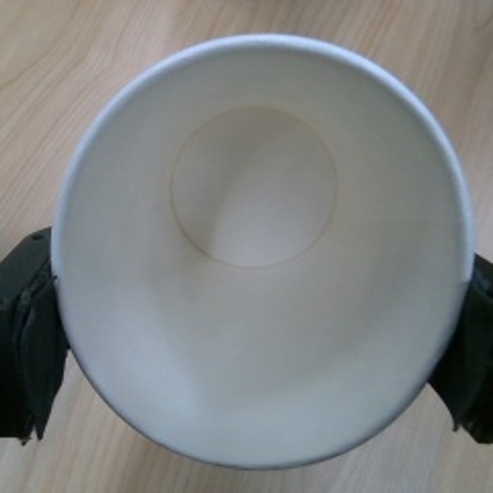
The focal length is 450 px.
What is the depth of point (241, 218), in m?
0.126
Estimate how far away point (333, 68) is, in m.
0.075
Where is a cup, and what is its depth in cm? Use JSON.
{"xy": [263, 249], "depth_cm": 13.0}
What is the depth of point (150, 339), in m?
0.096
